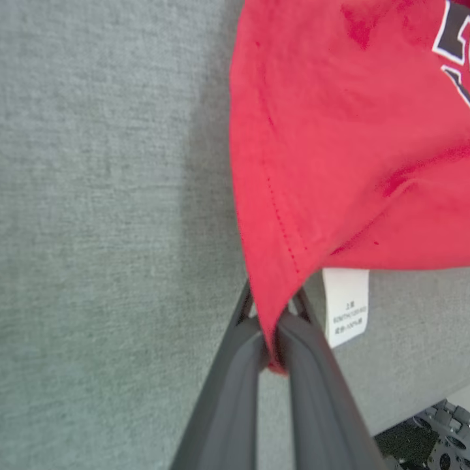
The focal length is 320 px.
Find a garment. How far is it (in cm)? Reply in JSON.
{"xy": [423, 158], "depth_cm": 16.3}
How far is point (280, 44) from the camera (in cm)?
12.9
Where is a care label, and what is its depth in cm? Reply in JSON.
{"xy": [345, 281], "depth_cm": 14.1}
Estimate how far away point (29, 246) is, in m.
0.09
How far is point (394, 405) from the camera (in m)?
0.16
